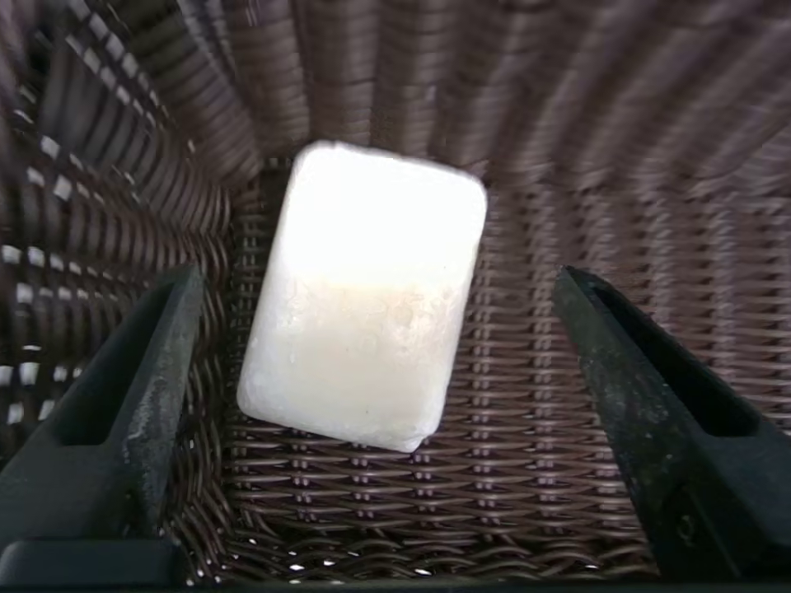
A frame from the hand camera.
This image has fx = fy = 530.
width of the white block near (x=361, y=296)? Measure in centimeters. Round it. about 6 centimeters
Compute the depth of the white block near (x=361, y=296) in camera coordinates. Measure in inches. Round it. about 6 inches
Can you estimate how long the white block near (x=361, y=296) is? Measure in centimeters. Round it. about 9 centimeters
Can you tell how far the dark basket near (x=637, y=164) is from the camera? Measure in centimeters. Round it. about 18 centimeters
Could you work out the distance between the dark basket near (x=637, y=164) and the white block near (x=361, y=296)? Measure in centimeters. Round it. about 11 centimeters
